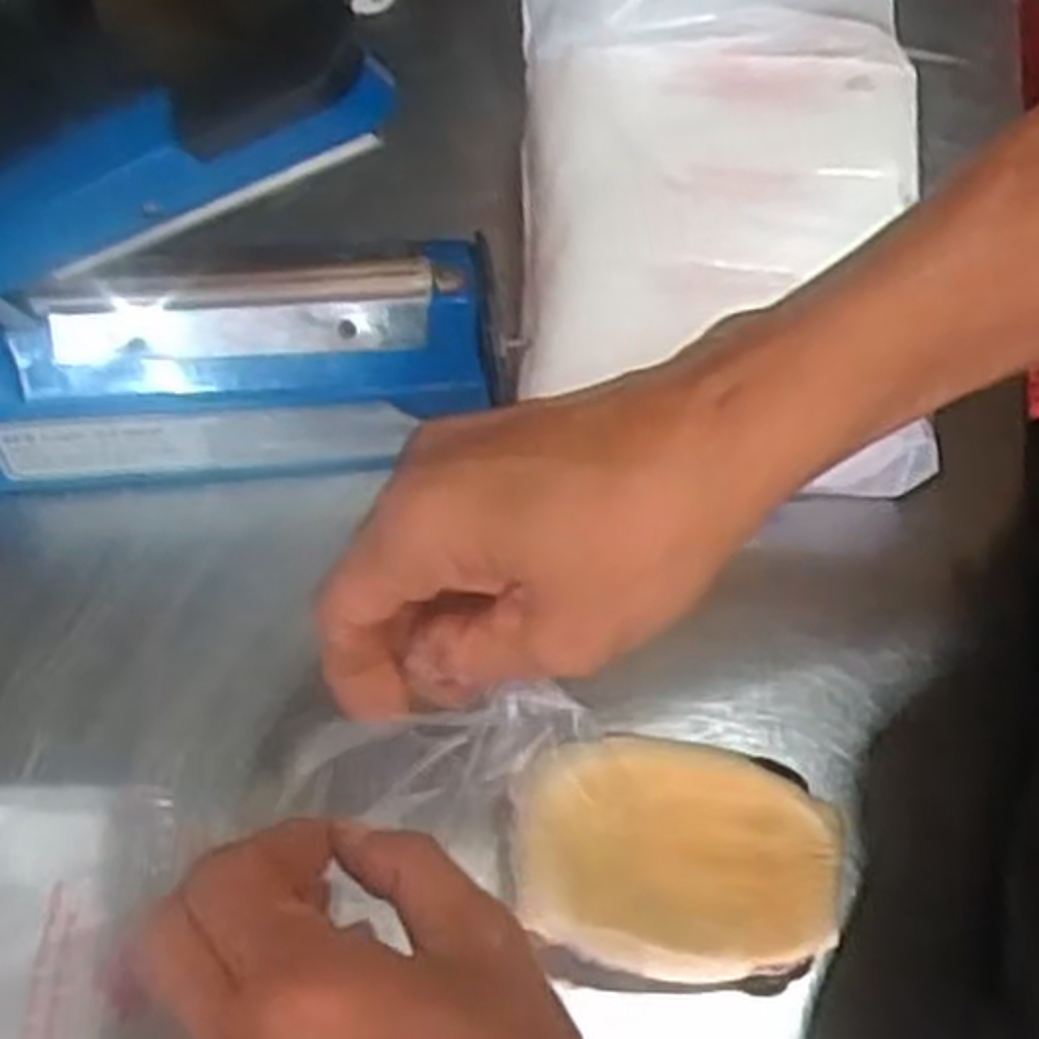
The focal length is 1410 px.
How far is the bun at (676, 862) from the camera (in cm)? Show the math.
Opposite edges: (510, 860), (843, 860)
True span ≈ 10.9 cm
Apparent span = 843 − 510 = 333 px
Distance = focal length × true span ÷ apparent span = 1410 × 10.9 ÷ 333 = 46.2 cm
